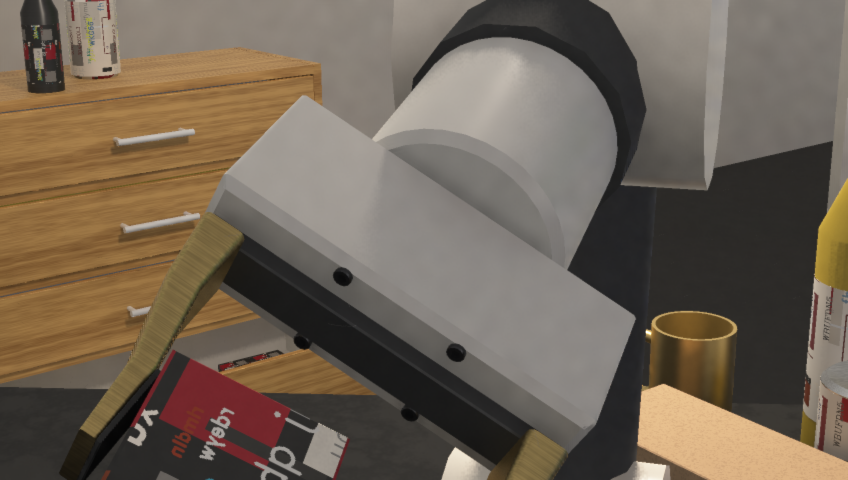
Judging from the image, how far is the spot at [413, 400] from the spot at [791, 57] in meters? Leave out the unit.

4.862

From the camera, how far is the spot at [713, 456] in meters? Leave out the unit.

0.830

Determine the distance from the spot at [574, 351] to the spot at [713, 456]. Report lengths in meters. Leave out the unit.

0.547

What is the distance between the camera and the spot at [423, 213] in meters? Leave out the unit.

0.329

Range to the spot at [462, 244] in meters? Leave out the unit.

0.328

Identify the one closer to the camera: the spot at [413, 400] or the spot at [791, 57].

spot at [413, 400]

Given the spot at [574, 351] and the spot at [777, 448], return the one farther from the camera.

spot at [777, 448]

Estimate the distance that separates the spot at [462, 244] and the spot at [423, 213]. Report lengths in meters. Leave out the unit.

0.013

